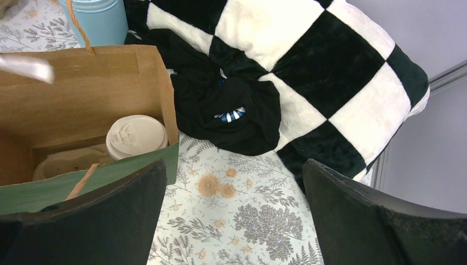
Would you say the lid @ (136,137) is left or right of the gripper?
Left

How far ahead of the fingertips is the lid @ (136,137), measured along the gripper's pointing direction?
Approx. 14.4 cm

